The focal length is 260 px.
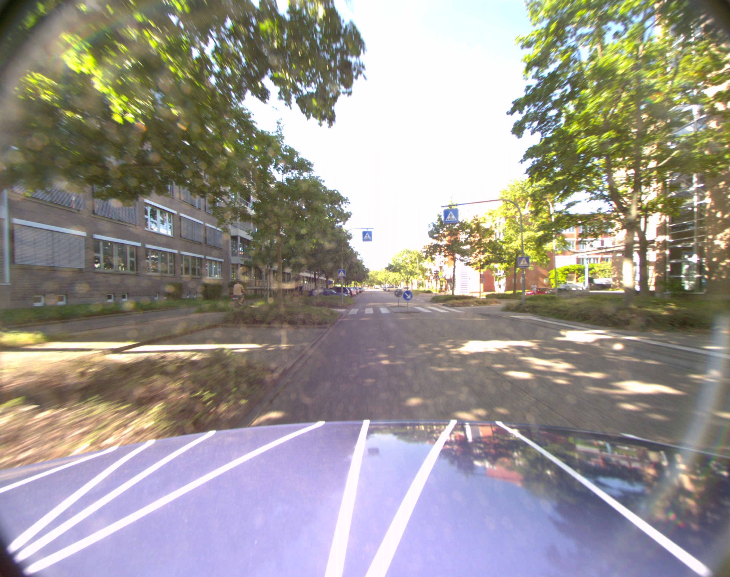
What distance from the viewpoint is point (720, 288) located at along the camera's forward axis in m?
13.0

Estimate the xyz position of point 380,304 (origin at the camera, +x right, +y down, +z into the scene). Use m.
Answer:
(1.44, 1.33, 21.87)

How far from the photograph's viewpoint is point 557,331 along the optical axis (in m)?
8.19

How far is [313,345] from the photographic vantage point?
7531mm

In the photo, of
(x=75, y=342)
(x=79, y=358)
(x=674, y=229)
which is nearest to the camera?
(x=79, y=358)

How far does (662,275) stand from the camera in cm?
1557

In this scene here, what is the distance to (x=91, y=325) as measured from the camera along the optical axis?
9927 millimetres

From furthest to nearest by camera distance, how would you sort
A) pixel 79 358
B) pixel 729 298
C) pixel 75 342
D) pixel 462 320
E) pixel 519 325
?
pixel 729 298, pixel 462 320, pixel 519 325, pixel 75 342, pixel 79 358

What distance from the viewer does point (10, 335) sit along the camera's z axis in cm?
804

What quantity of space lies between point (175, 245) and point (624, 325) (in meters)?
30.0

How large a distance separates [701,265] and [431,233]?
18255 mm

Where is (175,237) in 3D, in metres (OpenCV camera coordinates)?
(-17.08, -4.57, 23.48)

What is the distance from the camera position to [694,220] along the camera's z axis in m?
14.1

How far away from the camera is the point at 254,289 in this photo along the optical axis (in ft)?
131

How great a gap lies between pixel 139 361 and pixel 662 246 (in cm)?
2562

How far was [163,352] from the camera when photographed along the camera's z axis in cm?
666

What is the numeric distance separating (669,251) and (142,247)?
36050mm

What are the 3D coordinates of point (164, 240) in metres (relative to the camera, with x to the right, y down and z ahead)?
(-17.12, -4.07, 22.32)

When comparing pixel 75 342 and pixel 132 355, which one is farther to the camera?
pixel 75 342

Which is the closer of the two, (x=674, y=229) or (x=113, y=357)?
(x=113, y=357)

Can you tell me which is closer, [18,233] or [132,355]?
[132,355]

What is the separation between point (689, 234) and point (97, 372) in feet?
88.2

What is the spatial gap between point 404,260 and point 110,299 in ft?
170
